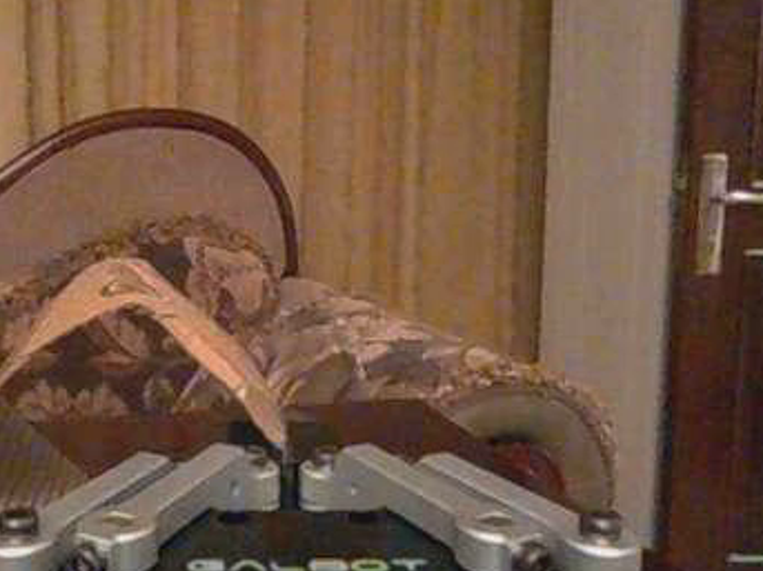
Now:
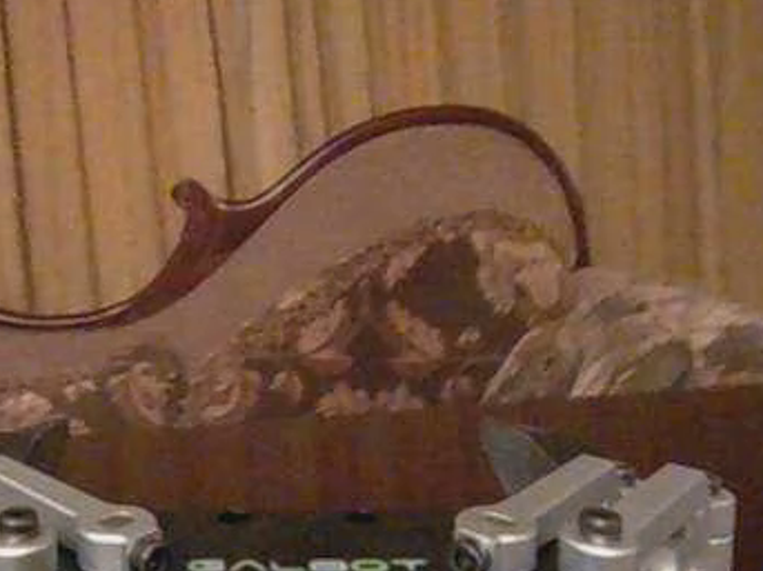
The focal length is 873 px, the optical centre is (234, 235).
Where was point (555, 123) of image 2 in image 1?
[281, 137]
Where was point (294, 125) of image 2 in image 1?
[27, 114]
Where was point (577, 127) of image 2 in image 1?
[301, 143]
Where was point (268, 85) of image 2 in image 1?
[2, 68]
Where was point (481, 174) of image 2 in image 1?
[202, 180]
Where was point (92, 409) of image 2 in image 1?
out of view
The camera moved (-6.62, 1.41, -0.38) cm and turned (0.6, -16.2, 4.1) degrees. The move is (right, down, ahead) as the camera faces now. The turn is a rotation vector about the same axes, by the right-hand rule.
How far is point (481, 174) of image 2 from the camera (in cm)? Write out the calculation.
In image 1: (202, 180)
Lens distortion: small
Without the rotation = (202, 180) rotated by (-0.6, 16.2, -4.1) degrees = (449, 181)
Disparity in x = 449 - 481 = -32 px
Pixels from centre = 449 - 234 = 215 px
Depth = (focal length * move right - pixels from centre * move ahead) / disparity = (873 * (-6.62) - 215 * (-0.38)) / (-32) = (-5779.26 - (-81.7)) / (-32) = -5697.56 / (-32) = 178.0 cm
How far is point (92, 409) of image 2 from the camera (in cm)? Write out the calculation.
In image 1: out of view, so can't triangulate
Depth by eye ≈ 157.8 cm
